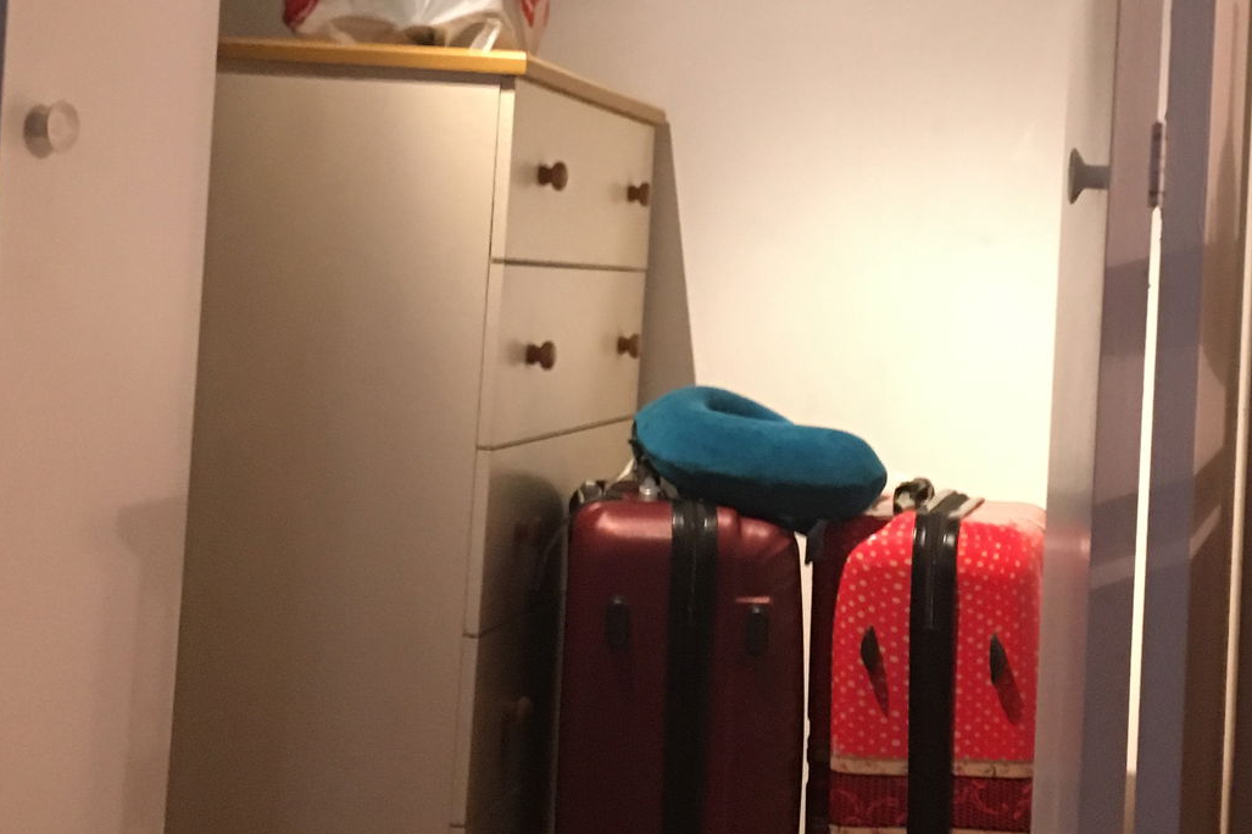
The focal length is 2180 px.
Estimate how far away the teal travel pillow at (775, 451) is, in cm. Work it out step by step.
Edges: (634, 416), (883, 491)
True size ≈ 31.1 cm
Size in pixels = √((883 − 634)² + (491 − 416)²) = 260 px
Depth = focal length × true size ÷ size in pixels = 2180 × 31.1 ÷ 260 = 260.8 cm
